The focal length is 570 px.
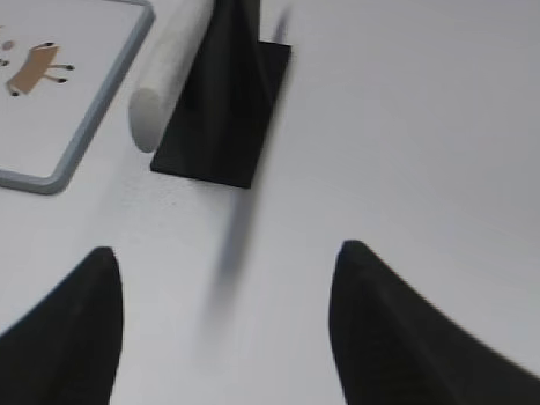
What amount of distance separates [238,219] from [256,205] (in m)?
0.017

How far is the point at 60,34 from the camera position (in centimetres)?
49.7

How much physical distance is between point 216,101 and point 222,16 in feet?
0.194

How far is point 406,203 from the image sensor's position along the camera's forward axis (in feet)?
1.353

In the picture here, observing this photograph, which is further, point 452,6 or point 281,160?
point 452,6

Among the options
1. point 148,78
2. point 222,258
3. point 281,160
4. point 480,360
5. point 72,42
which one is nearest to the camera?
point 480,360

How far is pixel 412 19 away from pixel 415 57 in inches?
1.97

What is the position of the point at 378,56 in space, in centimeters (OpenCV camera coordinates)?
(9.4, -12.7, 49.3)

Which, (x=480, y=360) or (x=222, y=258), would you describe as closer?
(x=480, y=360)

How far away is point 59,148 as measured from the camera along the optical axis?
1.399 feet

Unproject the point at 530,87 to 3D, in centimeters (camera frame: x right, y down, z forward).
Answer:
(21.1, -9.4, 47.6)

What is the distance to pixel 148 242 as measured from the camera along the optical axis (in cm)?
39.0

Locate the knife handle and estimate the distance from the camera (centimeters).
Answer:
(169,66), 27.0 centimeters

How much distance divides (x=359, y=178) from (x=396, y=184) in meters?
0.027

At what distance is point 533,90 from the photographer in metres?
0.474

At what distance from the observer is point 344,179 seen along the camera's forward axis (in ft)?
1.386

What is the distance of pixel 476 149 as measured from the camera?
0.440m

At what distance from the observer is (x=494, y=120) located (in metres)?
0.456
